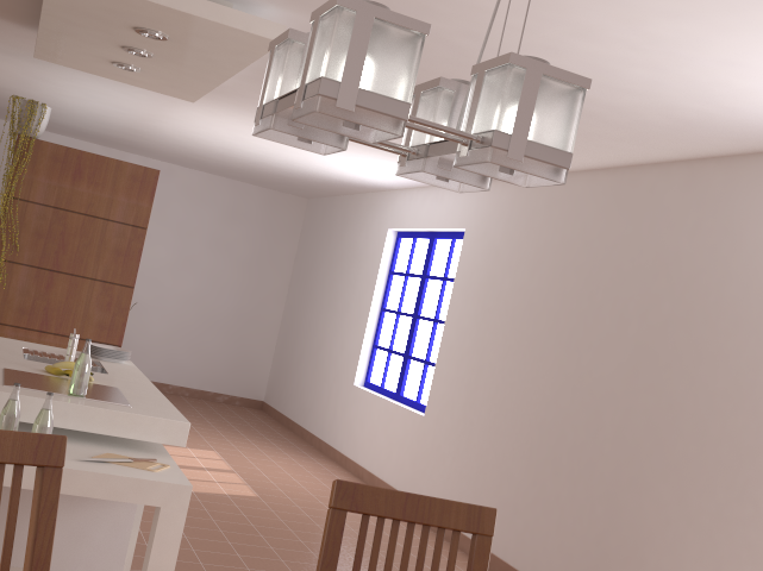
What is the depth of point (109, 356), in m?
5.963
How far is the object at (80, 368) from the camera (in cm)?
426.4
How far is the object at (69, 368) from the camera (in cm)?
482.9
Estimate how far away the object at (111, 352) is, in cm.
597.3
